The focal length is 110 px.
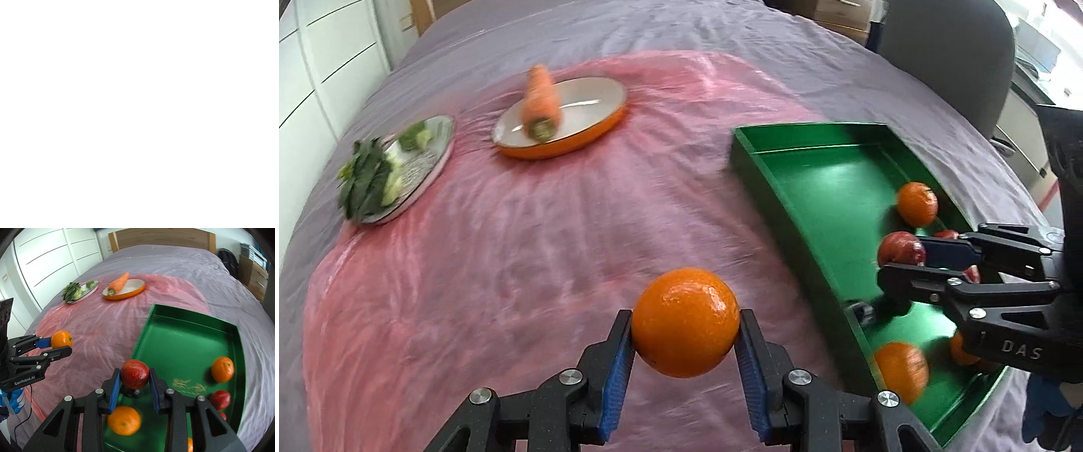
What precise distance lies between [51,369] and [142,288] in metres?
0.372

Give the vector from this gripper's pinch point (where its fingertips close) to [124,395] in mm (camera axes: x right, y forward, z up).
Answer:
(-15, 13, -39)

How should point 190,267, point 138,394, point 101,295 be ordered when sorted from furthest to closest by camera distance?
point 190,267
point 101,295
point 138,394

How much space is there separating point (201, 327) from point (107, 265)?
37.14 inches

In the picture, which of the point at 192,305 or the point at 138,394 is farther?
the point at 192,305

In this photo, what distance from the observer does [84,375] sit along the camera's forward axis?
184mm

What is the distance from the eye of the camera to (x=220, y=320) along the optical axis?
174mm

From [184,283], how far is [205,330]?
19.7cm

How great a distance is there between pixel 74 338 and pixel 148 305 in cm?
21.9

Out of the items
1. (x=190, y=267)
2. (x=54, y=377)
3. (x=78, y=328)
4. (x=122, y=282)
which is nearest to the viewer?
(x=54, y=377)

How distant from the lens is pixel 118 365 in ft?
0.604

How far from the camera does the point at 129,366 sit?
4.19 inches

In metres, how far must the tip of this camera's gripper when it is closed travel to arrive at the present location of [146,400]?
0.056

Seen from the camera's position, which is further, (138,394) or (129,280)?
(129,280)

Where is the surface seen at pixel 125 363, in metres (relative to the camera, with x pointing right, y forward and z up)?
(-0.010, 0.114, -0.021)

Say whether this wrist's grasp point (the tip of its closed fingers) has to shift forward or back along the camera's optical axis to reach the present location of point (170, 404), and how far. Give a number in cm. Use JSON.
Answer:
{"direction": "back", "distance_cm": 6.3}

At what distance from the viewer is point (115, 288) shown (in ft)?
1.084

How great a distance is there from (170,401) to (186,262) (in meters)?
0.920

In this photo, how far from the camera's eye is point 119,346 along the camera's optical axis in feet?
0.679

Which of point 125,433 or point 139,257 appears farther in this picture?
point 139,257

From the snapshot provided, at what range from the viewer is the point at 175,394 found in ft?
0.235

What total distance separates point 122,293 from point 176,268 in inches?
16.55

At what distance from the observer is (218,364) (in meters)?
0.127

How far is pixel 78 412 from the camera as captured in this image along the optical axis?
62 millimetres

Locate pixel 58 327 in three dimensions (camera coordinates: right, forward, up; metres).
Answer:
(-0.273, 0.307, 0.057)

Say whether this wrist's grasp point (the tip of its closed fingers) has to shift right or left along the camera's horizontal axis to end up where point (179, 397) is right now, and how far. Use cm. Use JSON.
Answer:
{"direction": "right", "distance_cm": 3.3}

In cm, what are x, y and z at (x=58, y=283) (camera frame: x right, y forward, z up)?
(-86.7, 82.6, 68.3)
